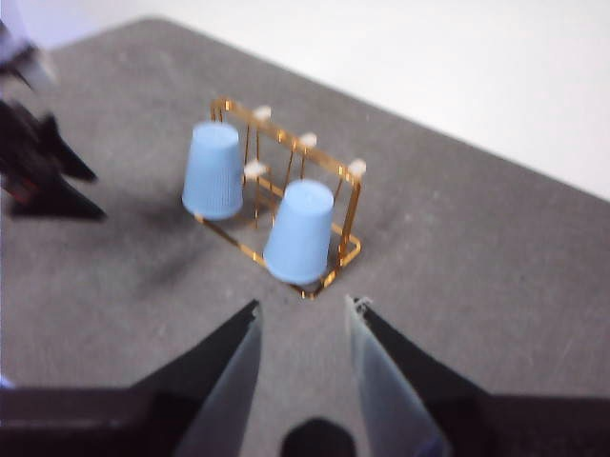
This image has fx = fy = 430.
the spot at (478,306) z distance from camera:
58.1 cm
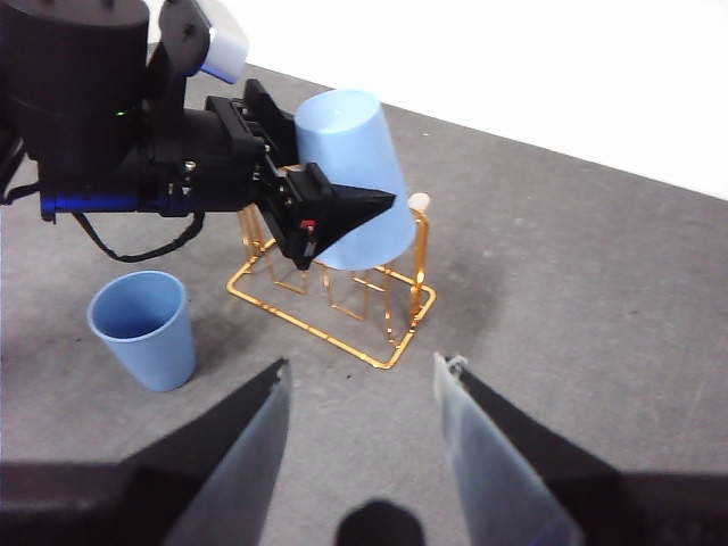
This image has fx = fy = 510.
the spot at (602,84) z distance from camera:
72.7 cm
